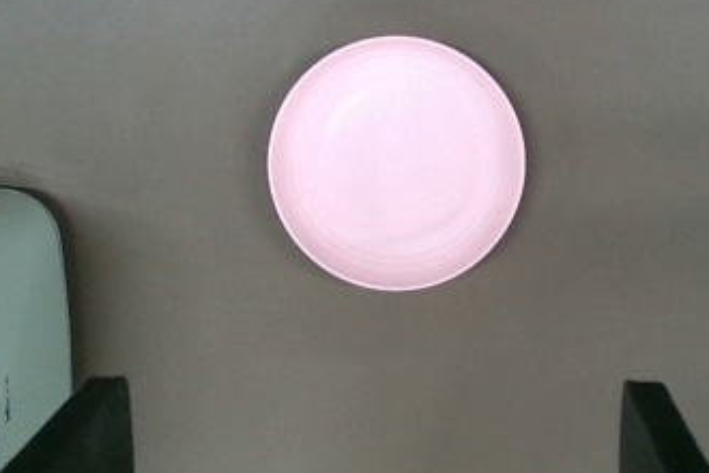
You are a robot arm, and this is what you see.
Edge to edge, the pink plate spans 198 mm.
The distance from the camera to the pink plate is 664 mm.
